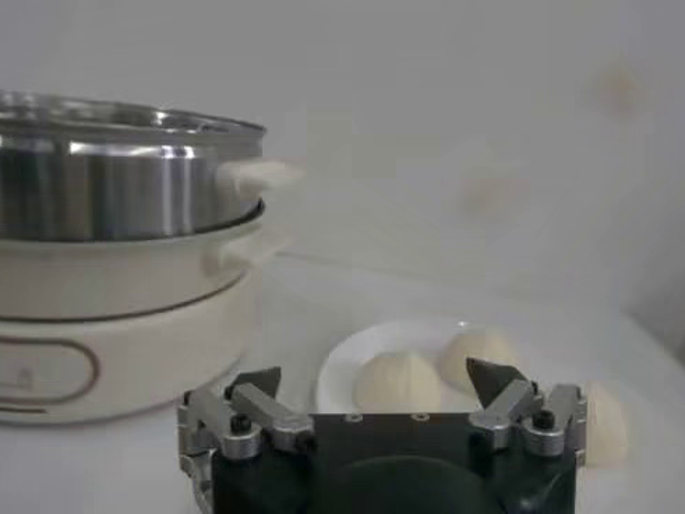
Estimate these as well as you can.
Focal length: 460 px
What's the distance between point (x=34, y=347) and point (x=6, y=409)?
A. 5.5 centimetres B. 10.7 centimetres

A

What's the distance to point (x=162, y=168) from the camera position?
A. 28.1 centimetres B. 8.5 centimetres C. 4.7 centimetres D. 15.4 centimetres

A

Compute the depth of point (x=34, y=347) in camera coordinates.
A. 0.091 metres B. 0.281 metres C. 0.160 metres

B

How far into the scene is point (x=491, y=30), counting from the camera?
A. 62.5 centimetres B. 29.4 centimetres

A

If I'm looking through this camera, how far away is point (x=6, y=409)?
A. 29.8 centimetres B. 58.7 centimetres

A

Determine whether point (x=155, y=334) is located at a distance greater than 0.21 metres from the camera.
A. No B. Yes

B

